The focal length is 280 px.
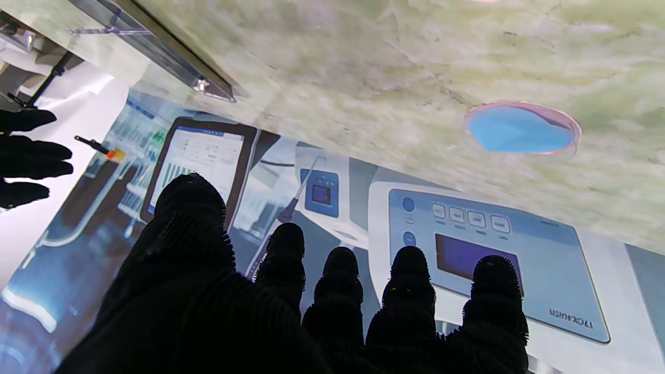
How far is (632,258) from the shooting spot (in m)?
0.427

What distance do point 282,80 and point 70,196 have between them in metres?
1.131

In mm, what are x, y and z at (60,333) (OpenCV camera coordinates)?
(-776, 425, 805)

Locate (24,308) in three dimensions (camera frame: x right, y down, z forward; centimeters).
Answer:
(-98.3, 39.6, 89.5)

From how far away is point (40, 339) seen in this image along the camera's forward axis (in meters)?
0.824

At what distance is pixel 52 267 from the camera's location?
91.4 centimetres

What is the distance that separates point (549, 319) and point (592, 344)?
0.187ft

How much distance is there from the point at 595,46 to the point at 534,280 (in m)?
0.430

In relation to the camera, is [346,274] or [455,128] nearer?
[346,274]

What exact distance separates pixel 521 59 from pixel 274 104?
0.307 m

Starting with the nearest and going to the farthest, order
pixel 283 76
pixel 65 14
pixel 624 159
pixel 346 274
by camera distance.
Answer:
pixel 346 274
pixel 624 159
pixel 283 76
pixel 65 14

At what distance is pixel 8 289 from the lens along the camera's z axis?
953 millimetres

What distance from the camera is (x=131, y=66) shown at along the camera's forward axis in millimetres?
553

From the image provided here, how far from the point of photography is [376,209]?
0.587 meters

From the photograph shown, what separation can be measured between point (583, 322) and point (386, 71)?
1.593 feet

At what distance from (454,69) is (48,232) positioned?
1360 millimetres

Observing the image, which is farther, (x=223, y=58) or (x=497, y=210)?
(x=497, y=210)

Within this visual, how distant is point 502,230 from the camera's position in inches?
19.52

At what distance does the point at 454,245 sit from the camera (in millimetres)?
514

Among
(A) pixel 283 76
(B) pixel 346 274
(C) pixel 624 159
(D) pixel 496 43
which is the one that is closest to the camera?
(B) pixel 346 274

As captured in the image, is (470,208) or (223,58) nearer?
(223,58)

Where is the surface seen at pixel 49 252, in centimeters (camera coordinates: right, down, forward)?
(-94.9, 22.5, 94.8)

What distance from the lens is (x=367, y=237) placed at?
570 millimetres
